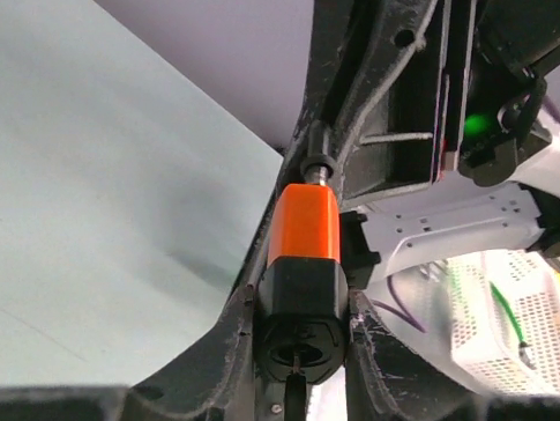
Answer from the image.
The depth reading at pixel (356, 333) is 10.4cm.
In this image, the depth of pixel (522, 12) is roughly 26.3cm.
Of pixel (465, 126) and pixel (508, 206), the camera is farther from pixel (508, 206).
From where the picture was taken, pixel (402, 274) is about 79.9cm away.
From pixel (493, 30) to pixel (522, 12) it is 1.7cm.
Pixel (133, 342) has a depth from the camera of 46.0cm.
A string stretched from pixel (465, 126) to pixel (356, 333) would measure 25.7cm.
